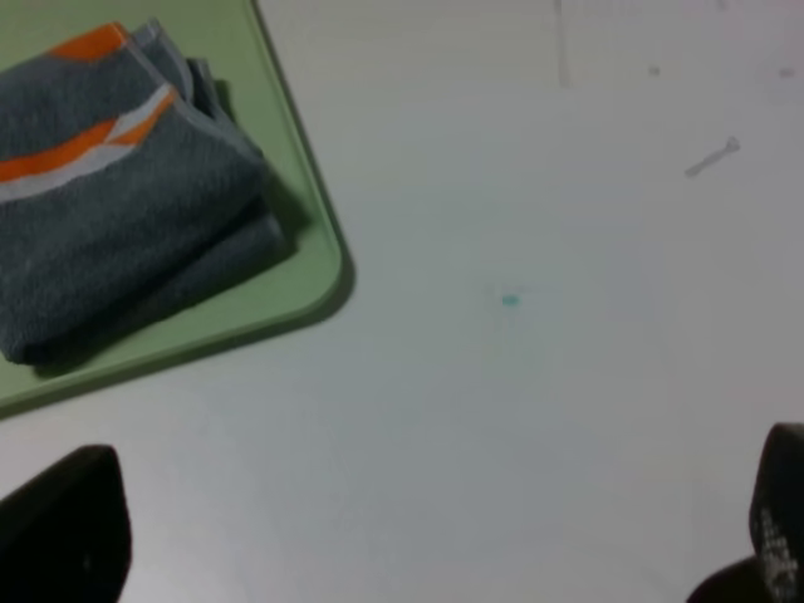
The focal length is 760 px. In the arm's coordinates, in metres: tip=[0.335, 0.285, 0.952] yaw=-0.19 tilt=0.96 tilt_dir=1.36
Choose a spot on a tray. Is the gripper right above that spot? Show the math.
Tray: pixel (297, 270)
Going straight down, the gripper lands: below the image
Gap right in the image ~ -0.058 m
Gap up in the image ~ 0.207 m
Image right, in the arm's axes = (cos(yaw), sin(yaw)) = (cos(-0.19), sin(-0.19)) = (0.982, -0.189)
Image up, in the arm's axes = (-sin(yaw), cos(yaw)) = (0.189, 0.982)
Move = gap right * image right + gap up * image up = -0.058 * (0.982, -0.189) + 0.207 * (0.189, 0.982) = (-0.018, 0.214) m
Target = tip + move = (0.335, 0.285) + (-0.018, 0.214) = (0.317, 0.499) m
Length of the move = sqrt((-0.018)**2 + 0.214**2) = 0.215 m
Lined up (within 0.02 m)? 0.215 >= 0.02, so no
